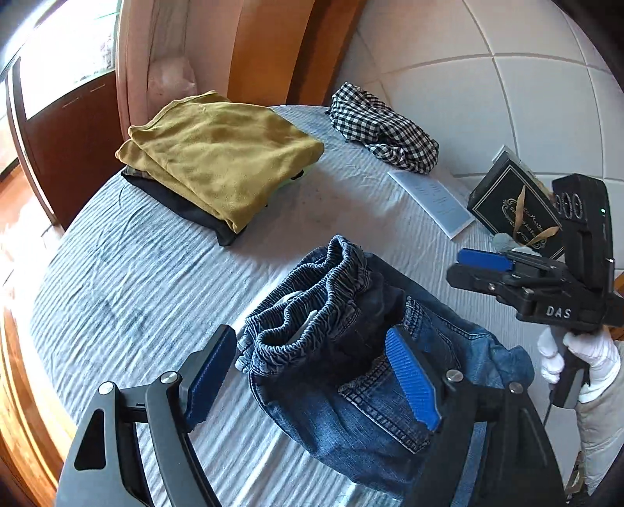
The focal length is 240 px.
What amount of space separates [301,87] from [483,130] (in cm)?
65.1

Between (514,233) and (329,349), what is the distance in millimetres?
536

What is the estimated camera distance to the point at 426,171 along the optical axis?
50.3 cm

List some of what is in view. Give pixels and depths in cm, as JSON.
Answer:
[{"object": "striped bed", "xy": [137, 293], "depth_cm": 21.4}, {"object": "crumpled checked garment", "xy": [382, 129], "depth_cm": 46.0}, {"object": "white booklet", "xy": [433, 199], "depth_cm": 45.4}, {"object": "mustard garment", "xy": [218, 156], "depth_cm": 27.0}, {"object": "dark box", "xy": [510, 211], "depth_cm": 41.1}]

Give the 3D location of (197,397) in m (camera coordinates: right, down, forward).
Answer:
(-0.040, 0.047, 0.069)

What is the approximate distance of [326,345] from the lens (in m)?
0.18

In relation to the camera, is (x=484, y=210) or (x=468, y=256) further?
(x=484, y=210)

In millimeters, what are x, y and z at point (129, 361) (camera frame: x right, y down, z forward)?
(-181, 97, 176)

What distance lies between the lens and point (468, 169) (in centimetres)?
67.6

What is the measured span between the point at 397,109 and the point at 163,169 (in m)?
0.78

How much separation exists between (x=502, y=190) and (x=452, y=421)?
574 millimetres

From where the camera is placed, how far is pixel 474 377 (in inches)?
8.26

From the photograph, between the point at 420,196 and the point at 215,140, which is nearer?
the point at 215,140

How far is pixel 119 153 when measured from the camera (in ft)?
0.84

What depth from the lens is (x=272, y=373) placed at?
16.6 centimetres

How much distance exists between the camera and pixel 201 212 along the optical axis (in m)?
0.26

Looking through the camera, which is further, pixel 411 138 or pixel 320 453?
pixel 411 138

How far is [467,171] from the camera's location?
2.242 feet
